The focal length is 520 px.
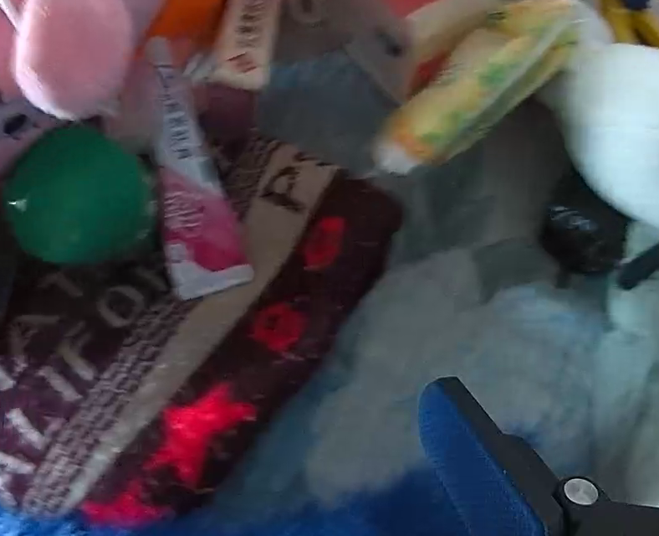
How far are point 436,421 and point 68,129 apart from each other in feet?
0.40

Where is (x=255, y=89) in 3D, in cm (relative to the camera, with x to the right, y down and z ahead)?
(-2.2, -5.6, 15.4)

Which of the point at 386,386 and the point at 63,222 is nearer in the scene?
the point at 63,222

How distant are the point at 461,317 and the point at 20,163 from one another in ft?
0.49

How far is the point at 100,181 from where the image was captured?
0.13m

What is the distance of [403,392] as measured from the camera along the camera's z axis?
6.66 inches

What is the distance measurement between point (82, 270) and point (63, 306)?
0.53 inches

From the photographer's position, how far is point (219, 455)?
0.14 meters

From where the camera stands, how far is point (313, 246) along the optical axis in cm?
15.9

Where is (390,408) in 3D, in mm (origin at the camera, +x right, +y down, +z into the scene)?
(21, 46, 167)

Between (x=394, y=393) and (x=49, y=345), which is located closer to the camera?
(x=49, y=345)

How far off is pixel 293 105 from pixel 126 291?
0.334 feet

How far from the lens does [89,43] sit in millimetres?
98

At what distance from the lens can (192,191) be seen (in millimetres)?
157

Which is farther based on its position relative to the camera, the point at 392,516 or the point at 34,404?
the point at 392,516

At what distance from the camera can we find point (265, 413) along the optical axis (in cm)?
14.4

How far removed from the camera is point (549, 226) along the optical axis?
0.18 m
